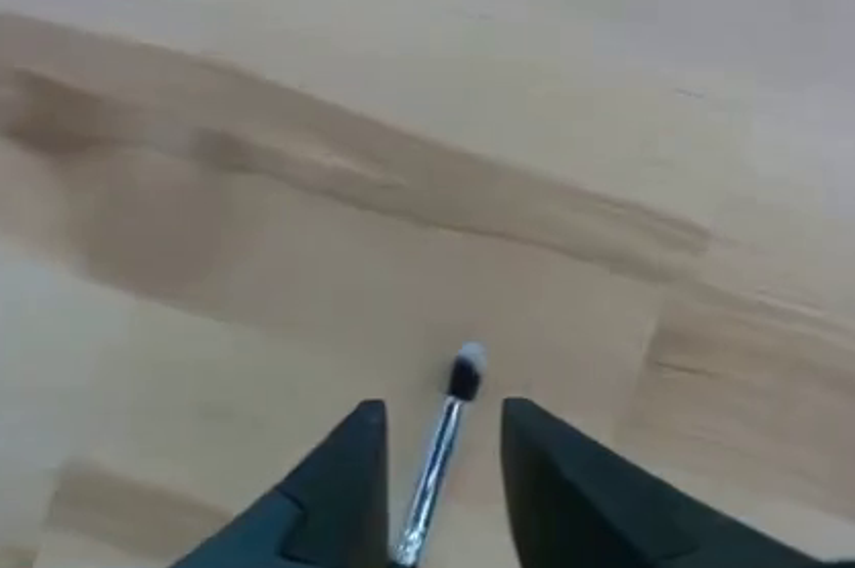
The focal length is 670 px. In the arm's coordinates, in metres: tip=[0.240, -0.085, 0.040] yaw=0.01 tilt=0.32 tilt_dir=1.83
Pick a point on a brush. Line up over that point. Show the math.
Brush: pixel (438, 458)
Spot straight below the gripper: (453, 384)
Offset right in the picture ~ -0.003 m
Offset up in the picture ~ -0.019 m
Picture right, in the arm's axes = (cos(yaw), sin(yaw)) = (cos(0.01), sin(0.01)) = (1.000, 0.010)
Picture up, in the arm's axes = (-sin(yaw), cos(yaw)) = (-0.010, 1.000)
Move = offset right * picture right + offset up * picture up = -0.003 * (1.000, 0.010) + (-0.019) * (-0.010, 1.000) = (-0.003, -0.019) m
Goal = tip + move = (0.240, -0.085) + (-0.003, -0.019) = (0.237, -0.104) m
Distance to move = sqrt((-0.003)**2 + (-0.019)**2) = 0.019 m
Already lined up (within 0.02 m)? 0.019 < 0.02, so yes
